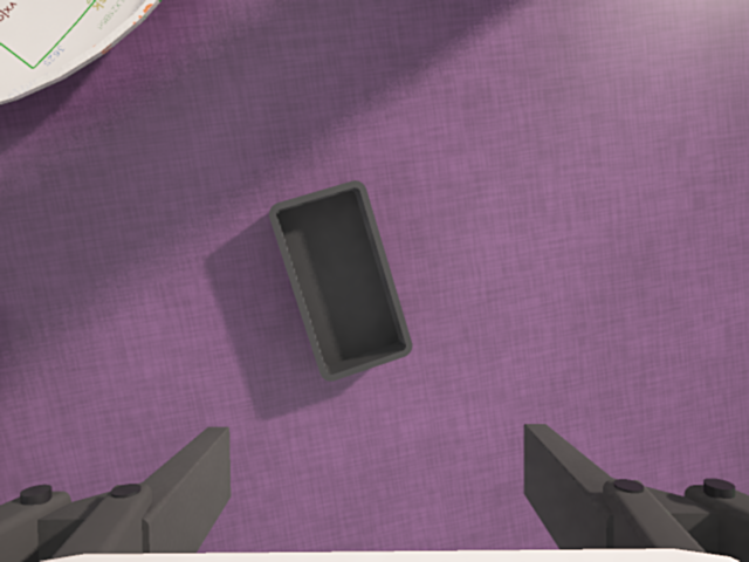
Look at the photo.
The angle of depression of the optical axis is 80°.
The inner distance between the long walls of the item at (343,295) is 36 mm.
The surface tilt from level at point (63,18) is 18°.
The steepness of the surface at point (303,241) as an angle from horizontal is 0°.
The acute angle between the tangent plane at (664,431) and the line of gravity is 90°.
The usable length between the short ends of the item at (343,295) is 73 mm.
